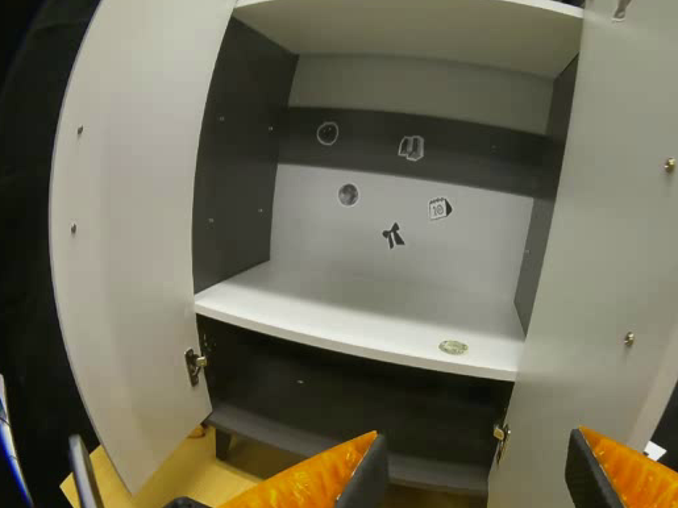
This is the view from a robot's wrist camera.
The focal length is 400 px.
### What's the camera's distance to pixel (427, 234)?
Around 72.9 centimetres

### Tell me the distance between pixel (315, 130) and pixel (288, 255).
Around 29.1 centimetres

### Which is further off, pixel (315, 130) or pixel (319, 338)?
Pixel (315, 130)

